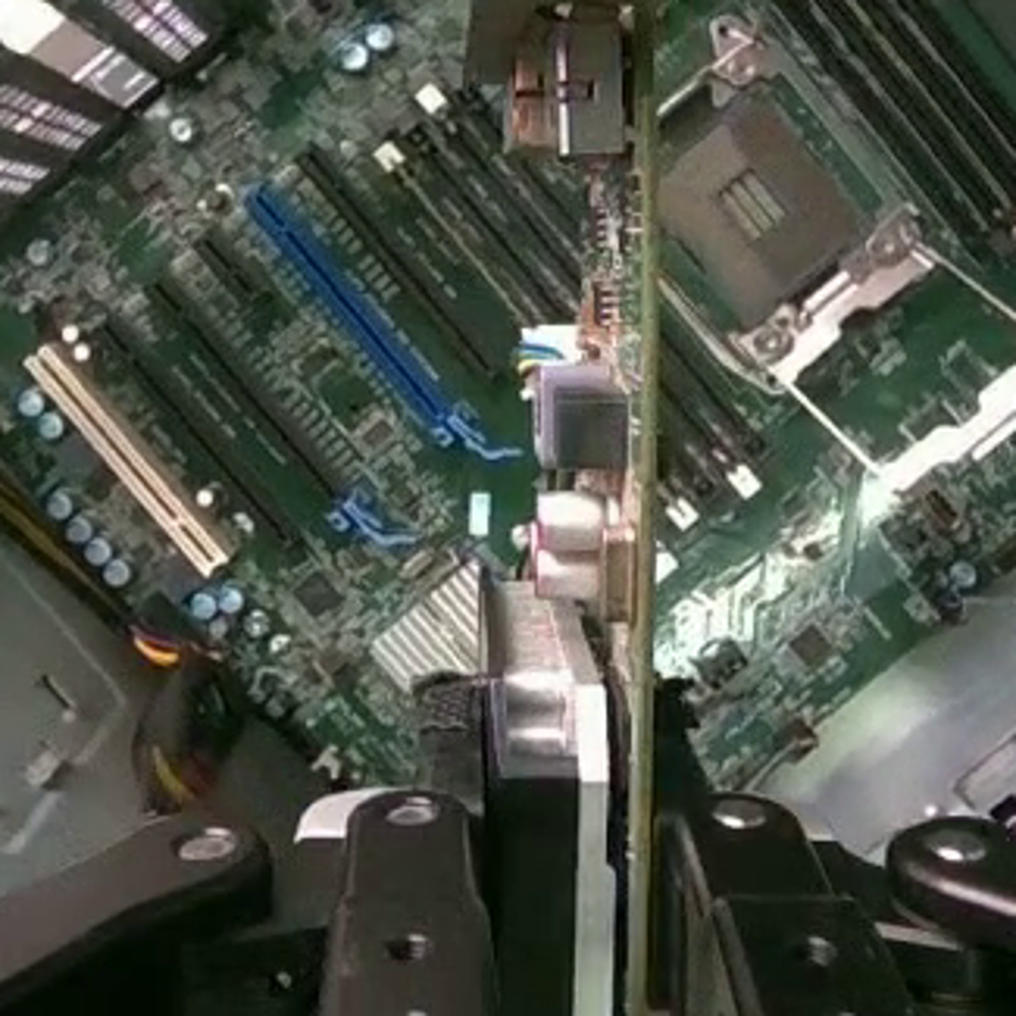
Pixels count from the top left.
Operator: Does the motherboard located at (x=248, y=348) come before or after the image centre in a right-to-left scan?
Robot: After.
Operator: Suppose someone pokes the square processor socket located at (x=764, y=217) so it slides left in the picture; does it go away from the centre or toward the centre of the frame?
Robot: Toward the centre.
